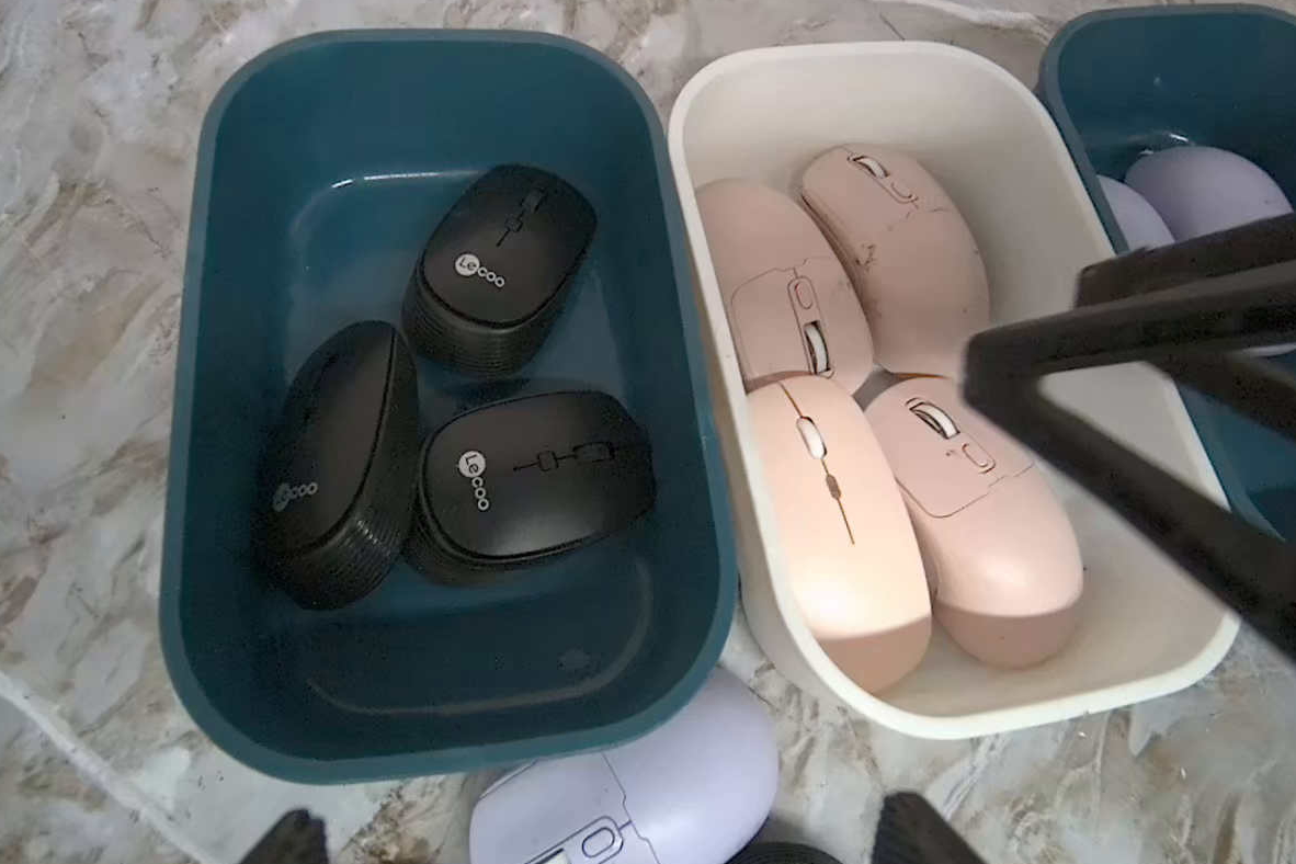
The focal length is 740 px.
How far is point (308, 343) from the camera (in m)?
0.295
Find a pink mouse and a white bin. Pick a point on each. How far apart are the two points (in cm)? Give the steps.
Pink mouse: pixel (985, 510), depth ≈ 26.8 cm
White bin: pixel (780, 103), depth ≈ 31.6 cm
Offset in the image plane ≈ 16.9 cm
Depth offset = 31.6 - 26.8 = 4.8 cm
Total distance = √(offset in the image plane² + depth offset²) = √(16.9² + 4.8²) = 17.6 cm
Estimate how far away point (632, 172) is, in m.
0.293
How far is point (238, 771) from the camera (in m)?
0.248
